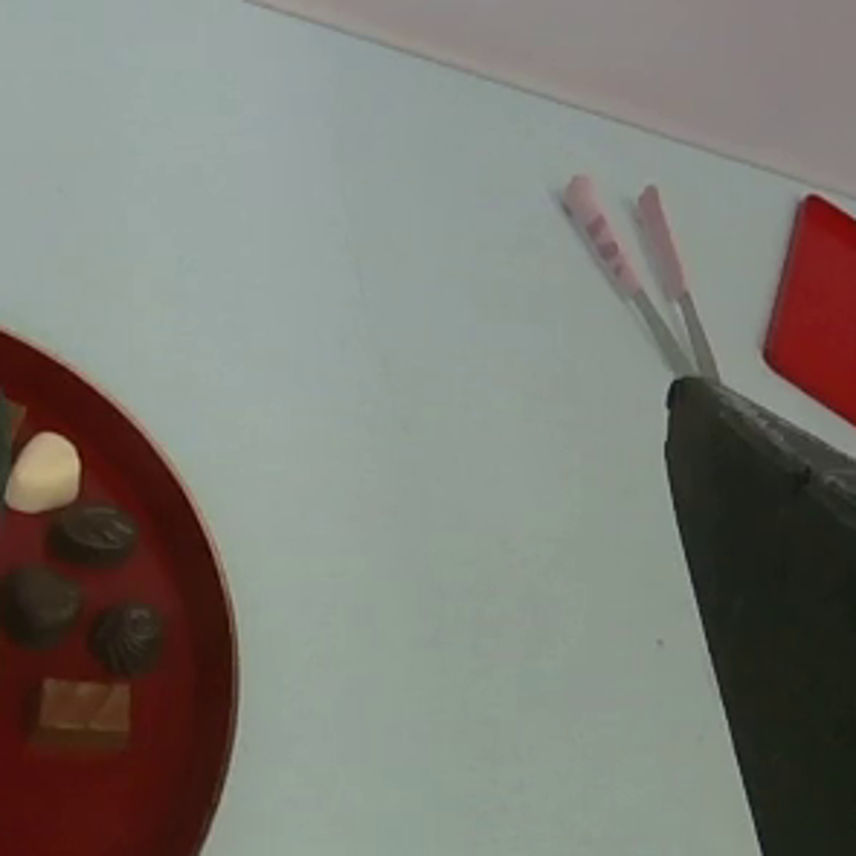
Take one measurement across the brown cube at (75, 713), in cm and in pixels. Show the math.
Physical span ≈ 3.4 cm
Endpoints: (33, 713), (129, 713)
Span in the image = 129 - 33 = 96 px
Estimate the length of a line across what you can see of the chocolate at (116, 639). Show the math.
Physical span ≈ 2.7 cm
Endpoints: (91, 639), (163, 639)
Span in the image = 163 - 91 = 72 px
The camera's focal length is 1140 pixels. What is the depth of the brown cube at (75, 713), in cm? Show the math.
Distance from the camera = focal length · physical span / span in the image = 1140 · 3.4 / 96 = 40.4 cm
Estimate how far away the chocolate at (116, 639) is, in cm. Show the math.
Distance from the camera = focal length · physical span / span in the image = 1140 · 2.7 / 72 = 42.8 cm
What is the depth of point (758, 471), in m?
0.114
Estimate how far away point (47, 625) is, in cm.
42.0
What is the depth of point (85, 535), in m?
0.450
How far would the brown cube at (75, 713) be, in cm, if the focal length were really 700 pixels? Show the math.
Distance from the camera = focal length · physical span / span in the image = 700 · 3.4 / 96 = 24.8 cm
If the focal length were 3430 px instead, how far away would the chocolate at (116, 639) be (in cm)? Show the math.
Distance from the camera = focal length · physical span / span in the image = 3430 · 2.7 / 72 = 128.6 cm
